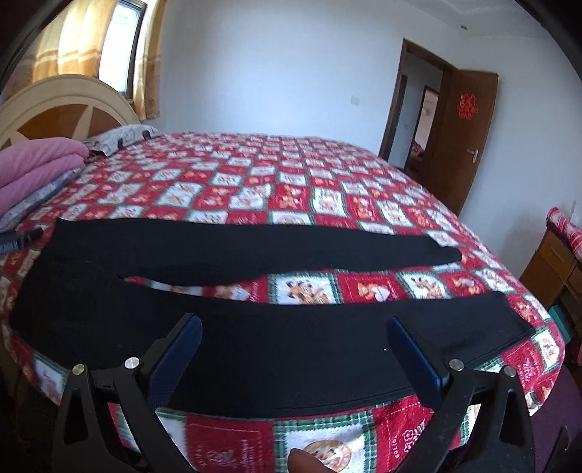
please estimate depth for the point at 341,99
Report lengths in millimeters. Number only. 1985
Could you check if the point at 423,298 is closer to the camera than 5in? no
